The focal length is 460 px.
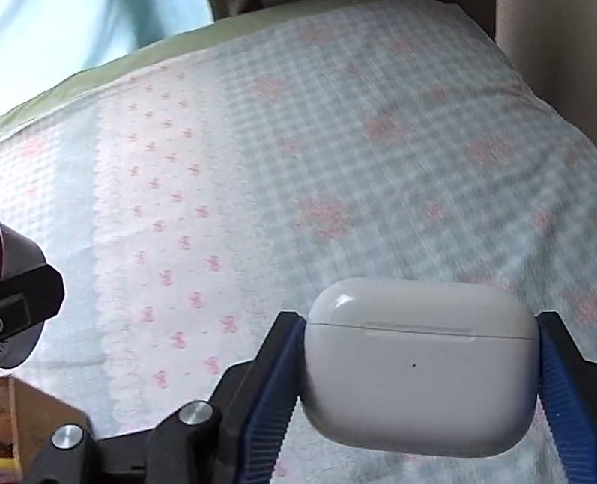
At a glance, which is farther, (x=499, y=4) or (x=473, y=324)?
(x=499, y=4)

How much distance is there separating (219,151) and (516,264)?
30.6 cm

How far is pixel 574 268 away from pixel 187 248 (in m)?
0.33

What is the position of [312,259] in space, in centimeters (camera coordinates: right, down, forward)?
(1.1, 1.5, 37.3)

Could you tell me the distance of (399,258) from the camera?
14.03 inches

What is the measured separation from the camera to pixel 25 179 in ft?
1.69

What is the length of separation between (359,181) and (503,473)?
10.62 inches

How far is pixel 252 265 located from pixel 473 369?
0.983 feet

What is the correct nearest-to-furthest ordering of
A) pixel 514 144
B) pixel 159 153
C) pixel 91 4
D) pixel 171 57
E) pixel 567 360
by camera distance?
pixel 567 360
pixel 514 144
pixel 159 153
pixel 171 57
pixel 91 4

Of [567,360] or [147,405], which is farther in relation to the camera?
[147,405]

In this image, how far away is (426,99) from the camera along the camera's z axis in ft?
1.47

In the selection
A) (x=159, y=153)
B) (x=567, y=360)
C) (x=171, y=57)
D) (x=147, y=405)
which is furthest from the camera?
(x=171, y=57)

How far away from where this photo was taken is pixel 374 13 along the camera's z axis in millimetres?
549

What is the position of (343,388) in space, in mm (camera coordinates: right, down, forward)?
(9, 33, 99)

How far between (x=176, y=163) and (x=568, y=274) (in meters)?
0.39

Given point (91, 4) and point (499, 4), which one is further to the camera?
point (91, 4)

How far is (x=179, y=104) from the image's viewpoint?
52.4 cm

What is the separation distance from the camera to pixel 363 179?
40.5 centimetres

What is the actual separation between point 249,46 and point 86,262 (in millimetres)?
331

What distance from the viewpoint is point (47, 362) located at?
1.211ft

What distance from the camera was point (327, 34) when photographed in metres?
0.54

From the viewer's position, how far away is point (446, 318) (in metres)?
0.10

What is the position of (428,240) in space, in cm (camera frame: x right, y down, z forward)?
(10.4, -0.1, 35.7)
